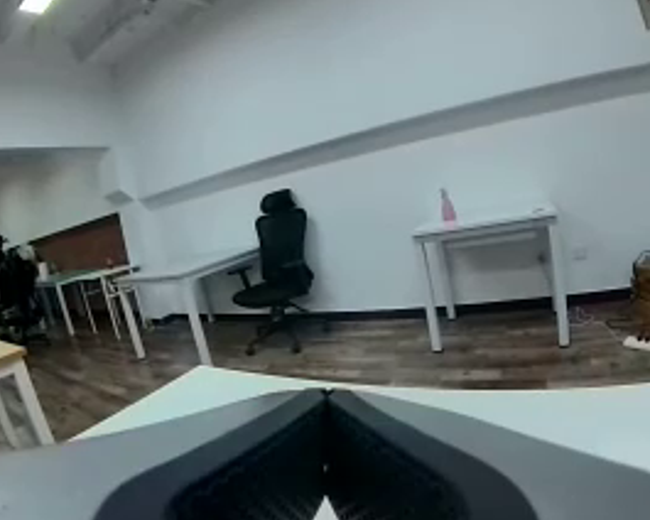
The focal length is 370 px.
Judge whether the spot at (x=231, y=244) lies more than 600 centimetres away from the camera.

No.

Please report the distance between the lens and the spot at (x=20, y=106). Tell me briefly.

245 centimetres or so.

So how far away from us is the spot at (x=643, y=69) in this picture? Tell me briefly.

Roughly 138 centimetres from the viewpoint.

the spot at (x=175, y=155) further than 190 centimetres from cam

Yes.

Say the depth of the spot at (x=494, y=111). Tell me briefly.

Approximately 184 centimetres.

Does the gap between the lens and the spot at (x=290, y=128) exceed 370 centimetres?

No.

how far away is the spot at (x=570, y=349) from the camera in this shot
Tell me briefly.

Around 153 centimetres.

How far is the spot at (x=290, y=128) to the spot at (x=20, y=106)? Tell me briefly.

approx 236 centimetres

